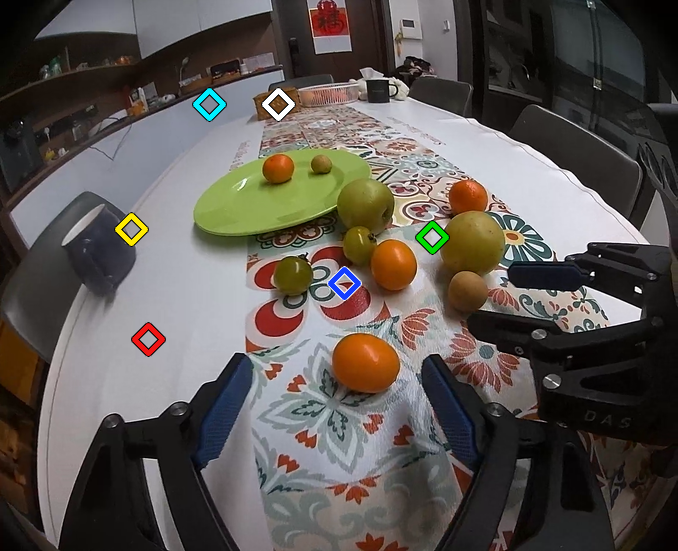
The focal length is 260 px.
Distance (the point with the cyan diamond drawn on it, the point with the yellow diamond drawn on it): 67.4 inches
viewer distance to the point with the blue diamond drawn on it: 7.5 inches
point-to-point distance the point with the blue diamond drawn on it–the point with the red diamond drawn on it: 6.7 inches
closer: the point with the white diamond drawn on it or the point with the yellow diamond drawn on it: the point with the yellow diamond drawn on it
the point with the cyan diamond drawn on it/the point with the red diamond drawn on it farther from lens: the point with the cyan diamond drawn on it
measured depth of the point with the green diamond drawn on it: 8.5 inches
